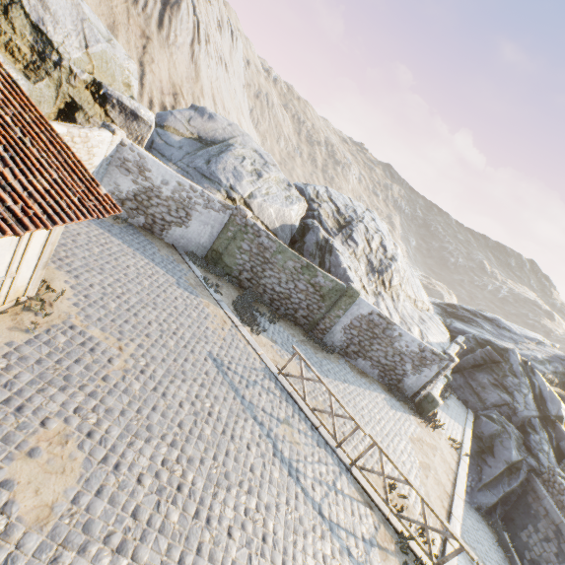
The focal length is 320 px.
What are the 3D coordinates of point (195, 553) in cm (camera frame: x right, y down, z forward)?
(-150, 465, 545)

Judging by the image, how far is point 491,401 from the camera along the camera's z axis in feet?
69.6

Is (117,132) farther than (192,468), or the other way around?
(117,132)

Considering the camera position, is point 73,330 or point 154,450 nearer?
point 154,450

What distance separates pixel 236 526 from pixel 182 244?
11.2 meters

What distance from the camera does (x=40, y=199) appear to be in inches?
201

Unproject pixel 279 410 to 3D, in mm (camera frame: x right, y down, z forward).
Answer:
(-103, 3933, 9797)

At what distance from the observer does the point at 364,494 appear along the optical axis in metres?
9.17

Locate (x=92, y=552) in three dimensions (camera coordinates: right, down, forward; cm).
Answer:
(-282, 398, 463)

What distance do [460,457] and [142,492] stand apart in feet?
47.7

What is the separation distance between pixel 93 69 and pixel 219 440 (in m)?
15.0

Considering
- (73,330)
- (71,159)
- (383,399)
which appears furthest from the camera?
(383,399)

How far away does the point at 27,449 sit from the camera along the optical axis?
5103 mm

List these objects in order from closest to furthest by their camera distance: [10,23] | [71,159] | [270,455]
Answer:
[71,159] → [270,455] → [10,23]

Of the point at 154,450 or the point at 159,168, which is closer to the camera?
the point at 154,450

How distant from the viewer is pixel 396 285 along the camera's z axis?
76.4 feet

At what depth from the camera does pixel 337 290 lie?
1492cm

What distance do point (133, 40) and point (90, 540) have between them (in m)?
36.4

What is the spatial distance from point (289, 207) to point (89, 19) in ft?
38.7

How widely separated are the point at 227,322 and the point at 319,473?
229 inches

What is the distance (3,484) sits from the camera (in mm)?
4594

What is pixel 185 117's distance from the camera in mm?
17375

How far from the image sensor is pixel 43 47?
1065 cm
